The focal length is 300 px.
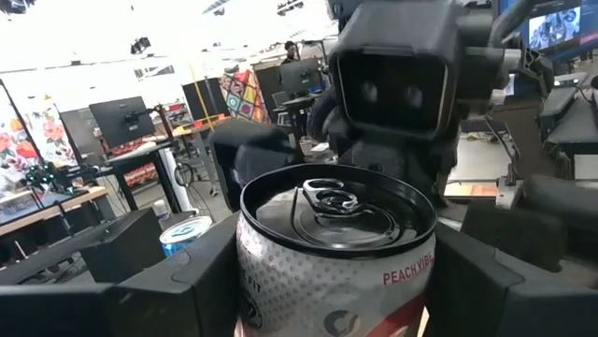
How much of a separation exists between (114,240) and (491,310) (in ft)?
7.69

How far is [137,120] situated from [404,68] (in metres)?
3.42

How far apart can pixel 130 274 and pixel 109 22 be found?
169.50 inches

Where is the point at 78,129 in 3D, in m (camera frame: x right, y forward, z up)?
(-2.863, 3.831, 0.531)

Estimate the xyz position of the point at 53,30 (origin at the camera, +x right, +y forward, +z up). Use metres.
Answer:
(-3.486, 4.208, 1.975)

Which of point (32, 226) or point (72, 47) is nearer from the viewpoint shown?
point (32, 226)

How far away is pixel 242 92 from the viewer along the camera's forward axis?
5828 mm

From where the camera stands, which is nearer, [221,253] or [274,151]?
[221,253]

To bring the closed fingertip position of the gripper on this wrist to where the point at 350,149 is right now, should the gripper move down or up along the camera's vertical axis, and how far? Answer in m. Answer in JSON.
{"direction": "up", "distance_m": 0.029}

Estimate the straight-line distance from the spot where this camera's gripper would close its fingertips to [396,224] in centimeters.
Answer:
3.2

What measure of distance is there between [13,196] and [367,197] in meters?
2.98

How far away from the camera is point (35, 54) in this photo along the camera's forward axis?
424.5 centimetres

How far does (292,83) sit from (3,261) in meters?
3.56

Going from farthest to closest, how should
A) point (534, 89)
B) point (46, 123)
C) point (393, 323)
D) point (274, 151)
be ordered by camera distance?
point (46, 123) → point (534, 89) → point (274, 151) → point (393, 323)

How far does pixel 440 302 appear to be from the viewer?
8.1 centimetres

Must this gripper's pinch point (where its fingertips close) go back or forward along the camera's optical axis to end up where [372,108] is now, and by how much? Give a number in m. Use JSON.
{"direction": "forward", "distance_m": 0.026}

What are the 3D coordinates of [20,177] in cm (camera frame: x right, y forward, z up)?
(-231.1, 245.5, -5.1)

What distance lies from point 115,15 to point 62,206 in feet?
12.13

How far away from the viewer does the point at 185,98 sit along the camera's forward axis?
544.7 centimetres

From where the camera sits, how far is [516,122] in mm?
484

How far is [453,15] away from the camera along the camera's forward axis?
0.11 meters

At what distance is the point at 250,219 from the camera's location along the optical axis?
0.242 ft

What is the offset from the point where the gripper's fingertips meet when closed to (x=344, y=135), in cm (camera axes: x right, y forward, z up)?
(1.1, 3.8, 3.6)

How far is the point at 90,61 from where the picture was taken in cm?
472.1

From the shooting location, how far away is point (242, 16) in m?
5.26

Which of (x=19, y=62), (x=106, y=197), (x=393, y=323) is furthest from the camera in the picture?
(x=19, y=62)
